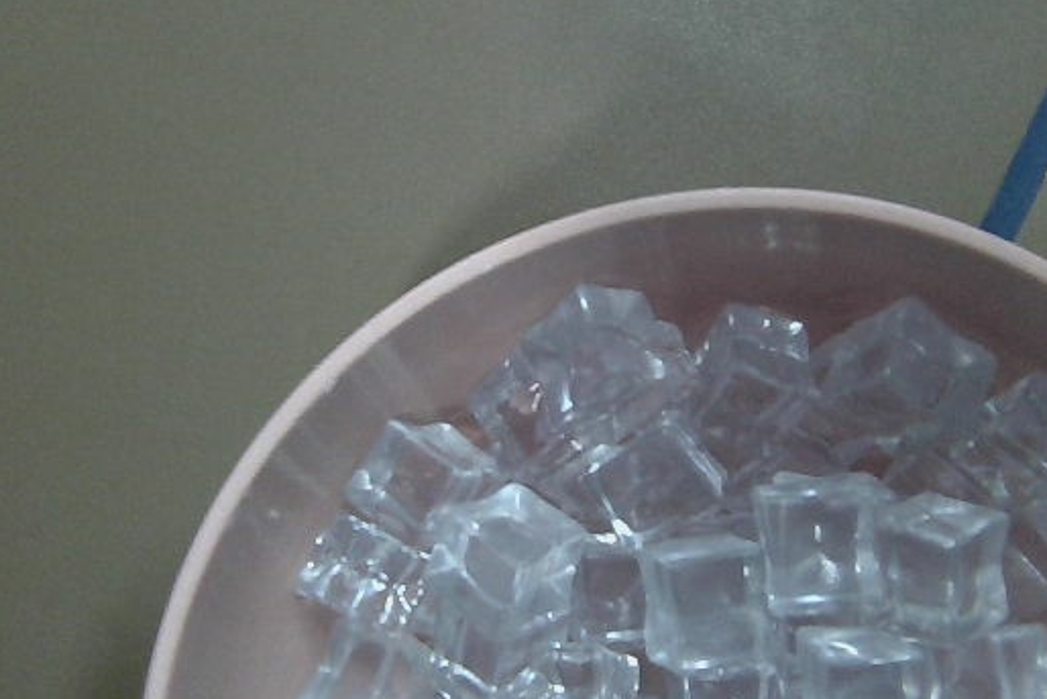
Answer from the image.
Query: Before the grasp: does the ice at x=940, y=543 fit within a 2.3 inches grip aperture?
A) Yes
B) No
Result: A
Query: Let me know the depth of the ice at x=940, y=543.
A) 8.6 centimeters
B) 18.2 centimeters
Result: B
